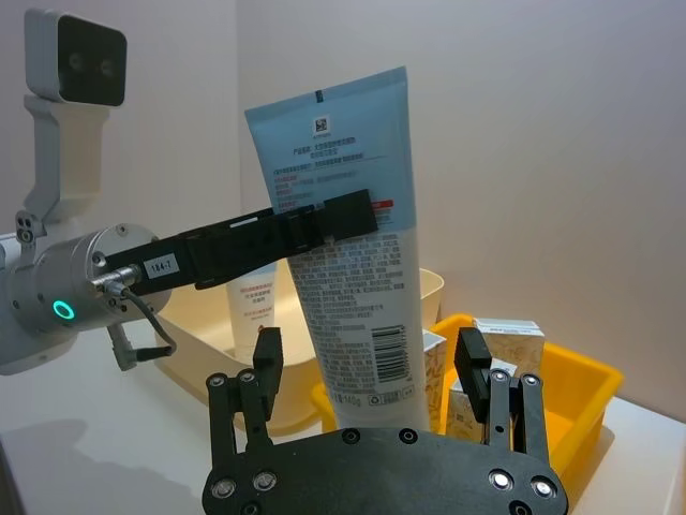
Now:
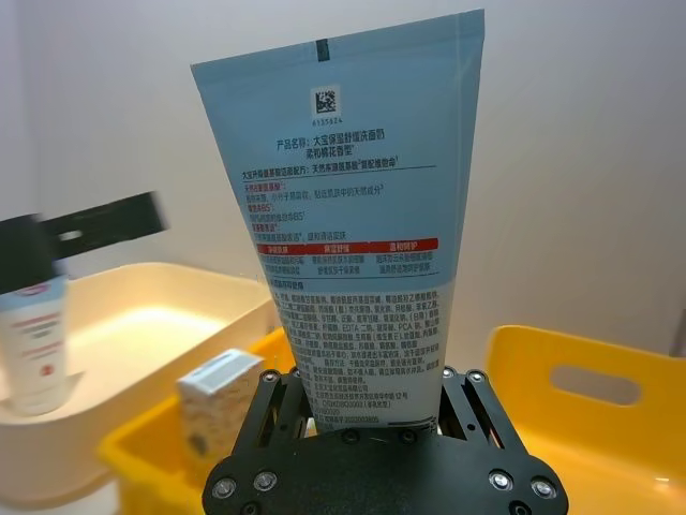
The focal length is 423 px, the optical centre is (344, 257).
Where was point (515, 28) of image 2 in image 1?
out of view
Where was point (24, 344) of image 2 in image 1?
[247, 306]
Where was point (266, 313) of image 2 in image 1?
[439, 297]
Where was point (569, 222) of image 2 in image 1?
out of view
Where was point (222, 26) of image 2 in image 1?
[408, 28]
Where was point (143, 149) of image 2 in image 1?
hidden
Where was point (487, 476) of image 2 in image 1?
on the gripper
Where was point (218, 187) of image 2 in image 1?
hidden
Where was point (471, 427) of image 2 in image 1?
on the gripper
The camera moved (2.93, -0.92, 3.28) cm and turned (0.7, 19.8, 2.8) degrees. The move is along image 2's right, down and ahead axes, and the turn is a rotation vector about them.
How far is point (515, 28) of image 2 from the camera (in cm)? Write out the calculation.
In image 1: out of view, so can't triangulate
Estimated depth ~ 40.5 cm
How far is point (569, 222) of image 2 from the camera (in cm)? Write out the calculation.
In image 1: out of view, so can't triangulate
Estimated depth ~ 42.0 cm
